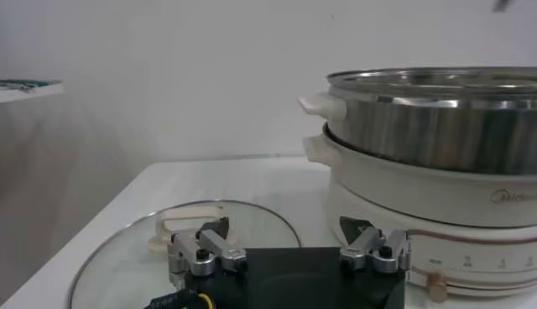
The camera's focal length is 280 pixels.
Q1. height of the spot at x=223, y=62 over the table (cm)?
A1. 23.7 centimetres

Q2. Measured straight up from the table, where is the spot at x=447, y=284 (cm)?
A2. 3.0 centimetres

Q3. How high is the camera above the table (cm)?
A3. 25.8 centimetres

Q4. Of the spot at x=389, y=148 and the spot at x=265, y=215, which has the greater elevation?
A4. The spot at x=389, y=148

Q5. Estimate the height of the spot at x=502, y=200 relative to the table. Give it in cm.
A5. 12.8 centimetres

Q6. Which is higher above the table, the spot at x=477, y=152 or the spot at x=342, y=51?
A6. The spot at x=342, y=51

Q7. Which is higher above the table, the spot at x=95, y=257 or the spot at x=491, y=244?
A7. The spot at x=491, y=244

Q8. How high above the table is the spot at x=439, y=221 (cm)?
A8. 9.7 centimetres

